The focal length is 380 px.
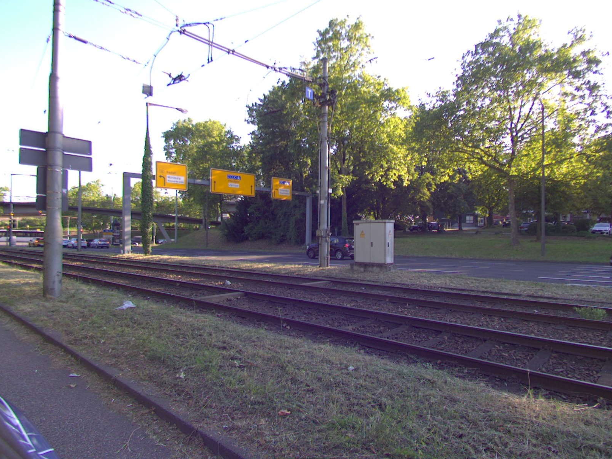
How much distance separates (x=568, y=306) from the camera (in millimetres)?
7677

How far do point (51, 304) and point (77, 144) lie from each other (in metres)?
3.68

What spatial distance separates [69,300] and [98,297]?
77 cm

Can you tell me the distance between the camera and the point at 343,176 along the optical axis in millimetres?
36798

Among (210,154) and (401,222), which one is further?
(210,154)

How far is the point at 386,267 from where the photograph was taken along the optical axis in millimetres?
12612

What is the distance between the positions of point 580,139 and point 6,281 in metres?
32.7

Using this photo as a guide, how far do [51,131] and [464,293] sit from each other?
998cm

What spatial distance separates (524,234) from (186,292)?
150 ft

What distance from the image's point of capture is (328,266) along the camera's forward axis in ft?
49.2

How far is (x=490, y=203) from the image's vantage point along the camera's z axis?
67.8 meters

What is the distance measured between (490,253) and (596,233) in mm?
23853

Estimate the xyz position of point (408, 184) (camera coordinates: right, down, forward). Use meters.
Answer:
(11.14, -4.75, 40.94)

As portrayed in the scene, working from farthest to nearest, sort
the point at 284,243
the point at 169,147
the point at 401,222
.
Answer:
1. the point at 169,147
2. the point at 284,243
3. the point at 401,222

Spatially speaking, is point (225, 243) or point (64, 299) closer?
point (64, 299)

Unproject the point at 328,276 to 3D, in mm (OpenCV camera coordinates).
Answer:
(798, 1582, 13159)

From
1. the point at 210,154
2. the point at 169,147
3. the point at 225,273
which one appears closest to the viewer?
the point at 225,273

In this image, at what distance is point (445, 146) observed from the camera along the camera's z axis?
2572 centimetres

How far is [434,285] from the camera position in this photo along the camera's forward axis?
34.8 ft

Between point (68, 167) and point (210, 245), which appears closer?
point (68, 167)

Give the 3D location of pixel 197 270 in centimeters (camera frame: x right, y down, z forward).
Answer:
(-486, 179, 1729)

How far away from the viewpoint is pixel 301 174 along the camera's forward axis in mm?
50685

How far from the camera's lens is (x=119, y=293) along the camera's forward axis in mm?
9372
